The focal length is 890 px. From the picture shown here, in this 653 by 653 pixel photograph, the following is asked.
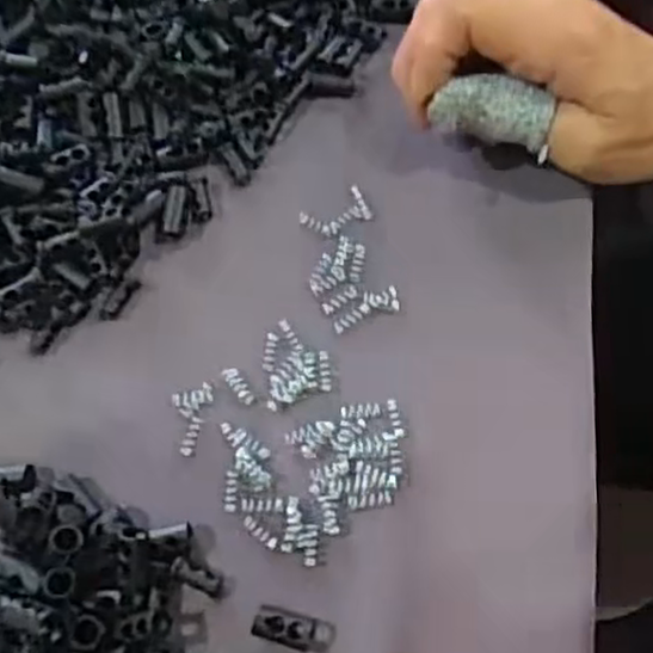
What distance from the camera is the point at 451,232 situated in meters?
0.324

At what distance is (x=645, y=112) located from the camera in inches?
11.48

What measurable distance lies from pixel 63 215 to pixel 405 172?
0.125m

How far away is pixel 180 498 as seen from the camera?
0.970ft

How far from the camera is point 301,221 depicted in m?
0.329

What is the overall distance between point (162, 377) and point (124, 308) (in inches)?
1.23

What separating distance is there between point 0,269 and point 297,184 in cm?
10.9

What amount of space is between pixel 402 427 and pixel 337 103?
135mm

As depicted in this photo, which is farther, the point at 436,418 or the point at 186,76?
the point at 186,76

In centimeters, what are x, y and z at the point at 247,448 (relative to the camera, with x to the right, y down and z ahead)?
(-2.5, 3.9, 29.7)

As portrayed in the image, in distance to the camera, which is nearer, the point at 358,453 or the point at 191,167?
the point at 358,453

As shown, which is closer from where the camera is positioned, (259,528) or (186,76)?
(259,528)

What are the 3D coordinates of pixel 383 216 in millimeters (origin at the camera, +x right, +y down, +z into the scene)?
(22, -41, 327)

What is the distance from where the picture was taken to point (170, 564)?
0.285m

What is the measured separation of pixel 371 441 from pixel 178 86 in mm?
158

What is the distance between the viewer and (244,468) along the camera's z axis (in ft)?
0.968

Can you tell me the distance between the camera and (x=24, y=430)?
12.31 inches

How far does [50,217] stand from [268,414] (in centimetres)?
10.8

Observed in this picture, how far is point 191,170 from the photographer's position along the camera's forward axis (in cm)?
34.0

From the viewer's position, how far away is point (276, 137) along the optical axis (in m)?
0.342

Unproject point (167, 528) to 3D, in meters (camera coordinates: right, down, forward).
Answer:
(-0.049, 0.062, 0.288)
